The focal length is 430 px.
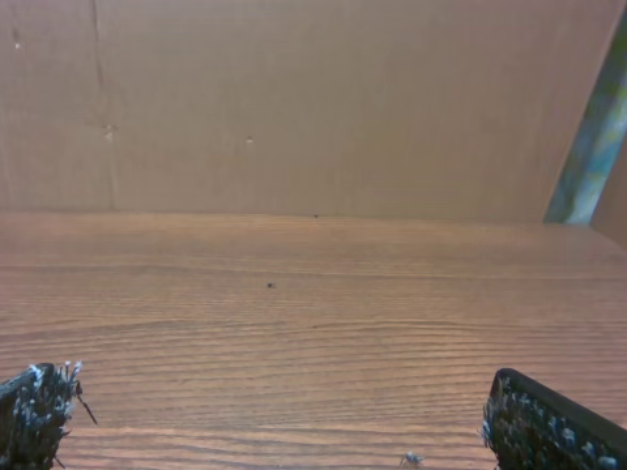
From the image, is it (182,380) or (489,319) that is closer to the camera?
(182,380)

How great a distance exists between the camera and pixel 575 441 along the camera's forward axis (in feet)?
0.232

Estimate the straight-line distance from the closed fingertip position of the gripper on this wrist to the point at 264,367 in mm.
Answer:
268

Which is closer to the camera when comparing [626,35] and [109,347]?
[109,347]

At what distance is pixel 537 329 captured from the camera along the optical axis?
0.431 m

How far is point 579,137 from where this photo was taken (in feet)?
2.098

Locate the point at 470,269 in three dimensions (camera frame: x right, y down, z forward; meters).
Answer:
(0.190, 0.042, 0.529)

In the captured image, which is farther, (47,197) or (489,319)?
(47,197)

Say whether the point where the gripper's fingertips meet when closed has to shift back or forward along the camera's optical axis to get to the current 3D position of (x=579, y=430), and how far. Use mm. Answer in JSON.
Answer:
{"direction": "back", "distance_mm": 25}

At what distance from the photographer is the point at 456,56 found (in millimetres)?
568

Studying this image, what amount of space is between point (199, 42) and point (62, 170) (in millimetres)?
260

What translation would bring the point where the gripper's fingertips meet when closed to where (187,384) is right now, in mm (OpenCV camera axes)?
(-91, 82, 229)

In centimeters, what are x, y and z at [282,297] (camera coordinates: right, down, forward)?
(-3.3, 6.5, 44.1)

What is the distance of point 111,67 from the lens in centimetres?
52.0

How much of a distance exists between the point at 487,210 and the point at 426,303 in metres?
0.285

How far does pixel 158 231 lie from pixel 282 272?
0.186 metres

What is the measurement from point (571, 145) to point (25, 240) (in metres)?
0.758

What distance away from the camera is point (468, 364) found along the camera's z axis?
14.81 inches

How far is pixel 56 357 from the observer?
33.4 centimetres

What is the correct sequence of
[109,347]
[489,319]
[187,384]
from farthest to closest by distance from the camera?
[489,319], [109,347], [187,384]

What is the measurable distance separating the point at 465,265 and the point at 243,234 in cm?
28.5

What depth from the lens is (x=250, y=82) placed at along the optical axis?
21.64 inches

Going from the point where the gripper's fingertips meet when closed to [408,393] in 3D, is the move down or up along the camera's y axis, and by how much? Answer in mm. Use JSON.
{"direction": "down", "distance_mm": 91}

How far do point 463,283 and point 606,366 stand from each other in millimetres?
151

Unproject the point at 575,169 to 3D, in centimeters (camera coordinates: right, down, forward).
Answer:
(39.2, -9.9, 66.1)

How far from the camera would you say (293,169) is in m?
0.606

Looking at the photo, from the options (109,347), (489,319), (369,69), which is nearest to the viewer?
(109,347)
